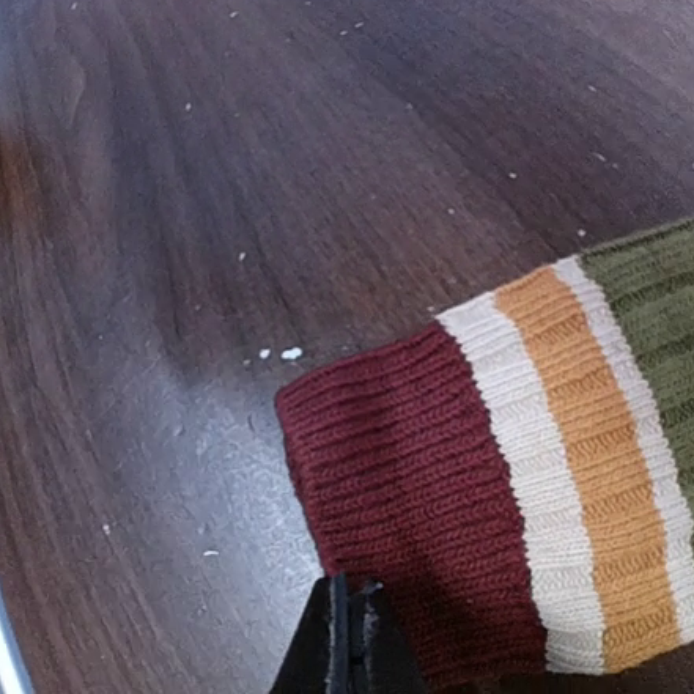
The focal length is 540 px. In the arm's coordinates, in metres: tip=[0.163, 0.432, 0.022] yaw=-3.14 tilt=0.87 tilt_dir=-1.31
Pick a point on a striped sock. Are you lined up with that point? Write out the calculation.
Striped sock: pixel (583, 472)
Going straight down, the gripper lands at: (364, 593)
Error right in the image ~ 0.045 m
Error up in the image ~ 0.021 m
Image right, in the arm's axes = (cos(yaw), sin(yaw)) = (cos(-3.14), sin(-3.14)) = (-1.000, -0.002)
Image up, in the arm's axes = (-sin(yaw), cos(yaw)) = (0.002, -1.000)
Move = error right * image right + error up * image up = 0.045 * (-1.000, -0.002) + 0.021 * (0.002, -1.000) = (-0.045, -0.021) m
New position = tip + move = (0.163, 0.432) + (-0.045, -0.021) = (0.118, 0.411) m
Distance to move = sqrt((-0.045)**2 + (-0.021)**2) = 0.050 m
Lined up (within 0.02 m)? 0.050 >= 0.02, so no
